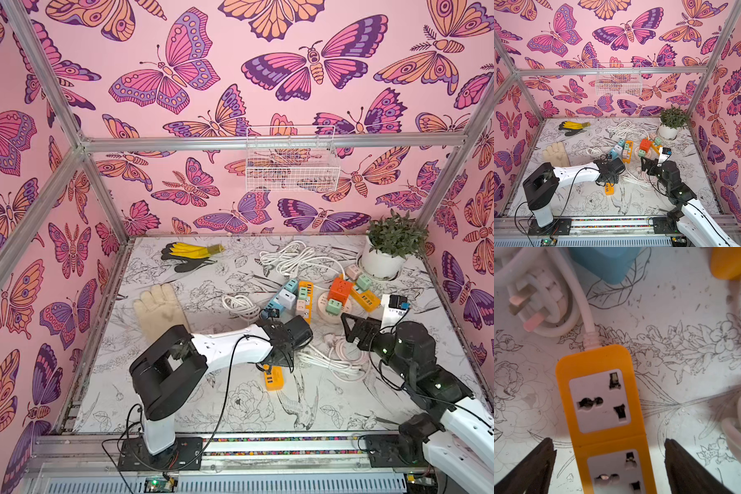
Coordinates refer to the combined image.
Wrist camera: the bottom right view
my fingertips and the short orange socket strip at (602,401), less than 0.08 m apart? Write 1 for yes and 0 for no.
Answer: 1
